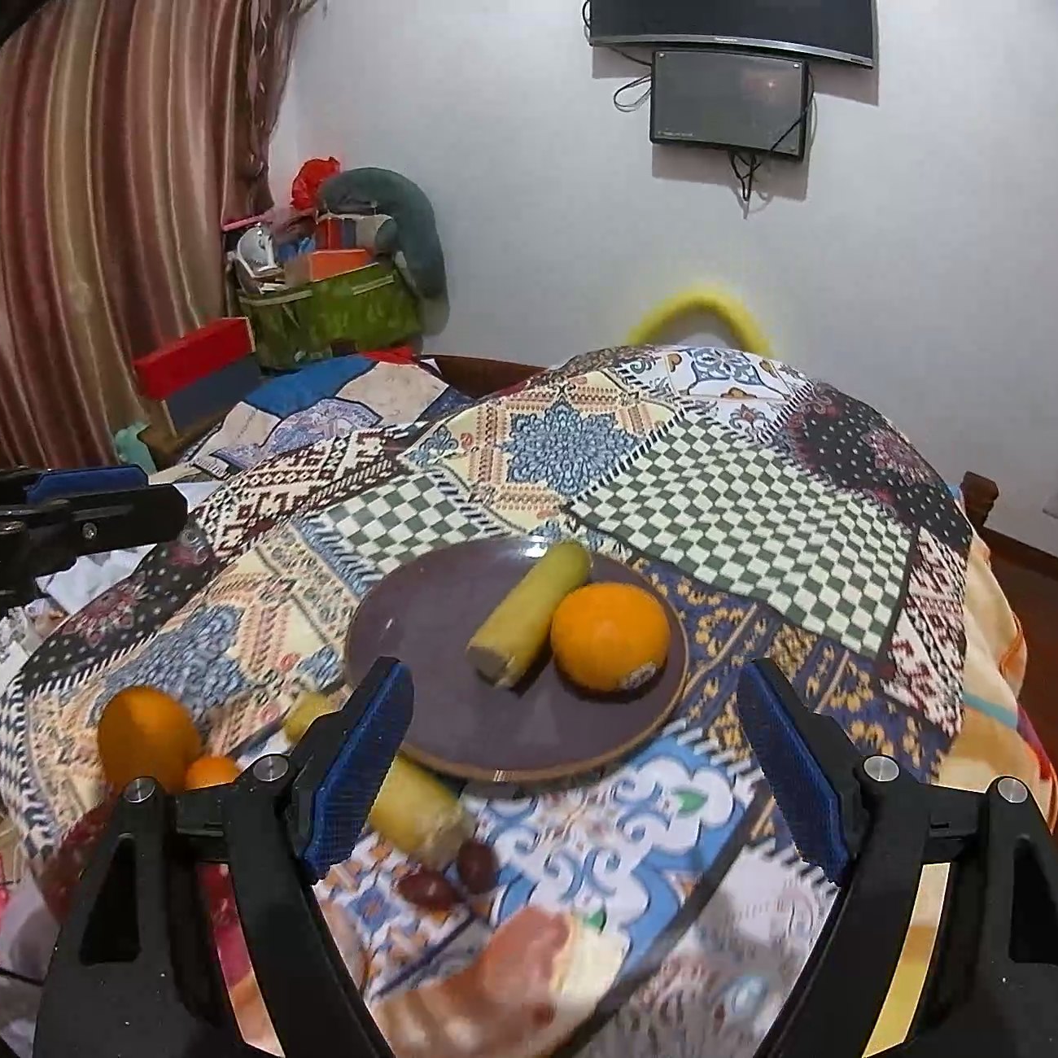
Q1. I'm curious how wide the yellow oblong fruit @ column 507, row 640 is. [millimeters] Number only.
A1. 30

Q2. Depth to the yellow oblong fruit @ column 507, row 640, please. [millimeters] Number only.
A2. 251

